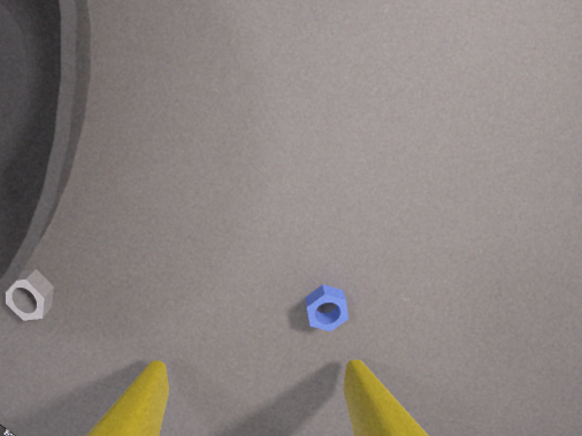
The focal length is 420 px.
Question: Give me the direct distance from the nut at pixel (330, 316) to the spot at pixel (308, 329). [centimeters] Tell me briefly.
Answer: Best guess: 1.0 centimeters.

Question: What's the camera depth reading for the nut at pixel (330, 316) (centimeters)? Answer in a sentence.
Answer: I'd estimate 13.8 centimeters.

Question: The spot at pixel (505, 129) vs the spot at pixel (308, 329), which is nearer the lens? Answer in a sentence.
Answer: It looks like the spot at pixel (505, 129) is nearer.

Question: what is distance of the spot at pixel (31, 322) to the camera
[centimeters] Tell me briefly.
Answer: Somewhere near 13.7 centimeters.

Question: So which is further, the spot at pixel (96, 399) or the spot at pixel (557, 92)? Tell me briefly.
Answer: The spot at pixel (96, 399), by depth.

Question: I need to know if the spot at pixel (144, 295) is closer than 8 centimeters to the camera. True or false?
Answer: false

